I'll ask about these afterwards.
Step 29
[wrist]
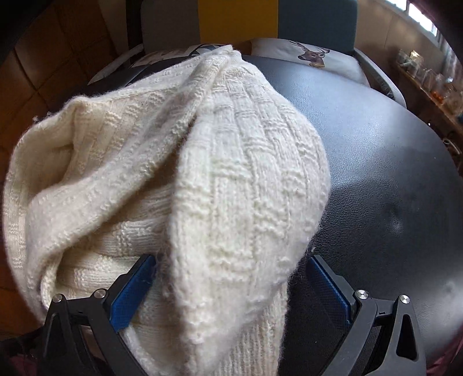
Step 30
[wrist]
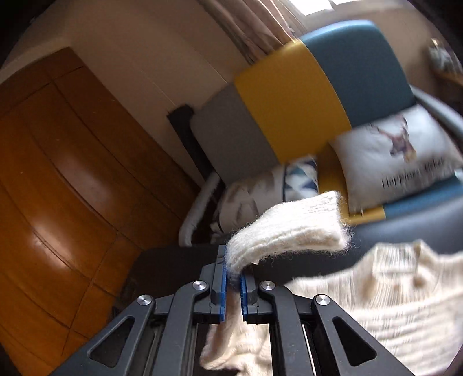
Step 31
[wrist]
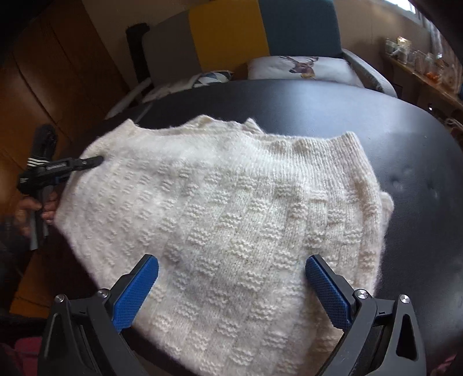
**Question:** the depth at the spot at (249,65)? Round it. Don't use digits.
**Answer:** Sixty-seven centimetres

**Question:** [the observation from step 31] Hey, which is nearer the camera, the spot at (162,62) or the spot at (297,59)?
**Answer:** The spot at (297,59)

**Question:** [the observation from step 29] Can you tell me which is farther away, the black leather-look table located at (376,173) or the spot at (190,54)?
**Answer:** The spot at (190,54)

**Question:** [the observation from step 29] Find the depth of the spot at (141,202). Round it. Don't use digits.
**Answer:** Twelve centimetres

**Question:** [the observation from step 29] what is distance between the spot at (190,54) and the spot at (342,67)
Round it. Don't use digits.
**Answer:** Fifty-nine centimetres

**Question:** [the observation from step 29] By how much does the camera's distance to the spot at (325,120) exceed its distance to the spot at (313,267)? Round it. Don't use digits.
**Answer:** Nine centimetres

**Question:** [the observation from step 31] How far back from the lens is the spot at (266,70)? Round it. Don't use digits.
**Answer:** Fifty-nine centimetres

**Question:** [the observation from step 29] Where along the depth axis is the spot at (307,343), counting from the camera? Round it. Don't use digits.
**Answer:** Ten centimetres

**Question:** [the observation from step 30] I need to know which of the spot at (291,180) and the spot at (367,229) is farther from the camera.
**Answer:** The spot at (291,180)

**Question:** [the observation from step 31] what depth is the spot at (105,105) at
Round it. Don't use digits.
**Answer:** One hundred six centimetres

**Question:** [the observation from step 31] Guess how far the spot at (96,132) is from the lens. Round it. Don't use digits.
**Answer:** Fifty-four centimetres

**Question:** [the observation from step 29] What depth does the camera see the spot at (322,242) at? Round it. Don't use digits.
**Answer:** Fourteen centimetres

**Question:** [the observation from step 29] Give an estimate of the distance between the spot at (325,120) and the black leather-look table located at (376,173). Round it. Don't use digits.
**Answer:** Ten centimetres

